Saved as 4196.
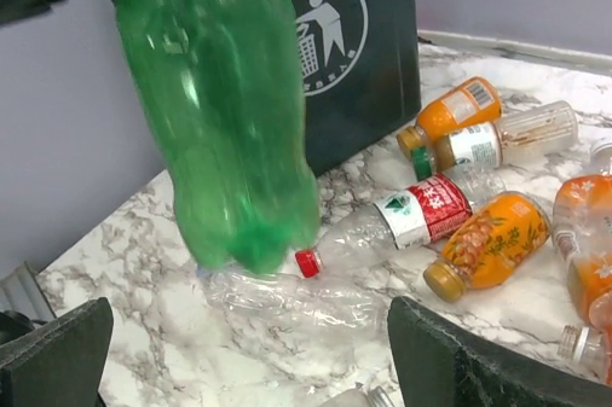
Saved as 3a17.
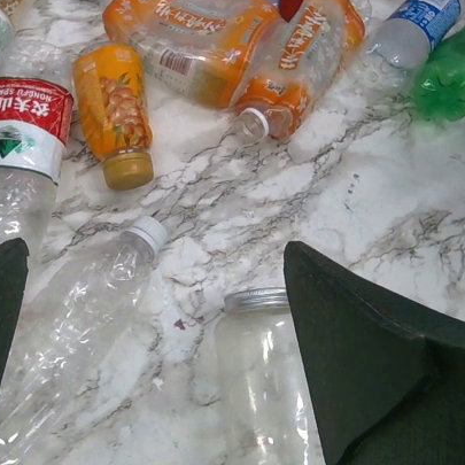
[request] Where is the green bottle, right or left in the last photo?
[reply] right
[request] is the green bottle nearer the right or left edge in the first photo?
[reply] left
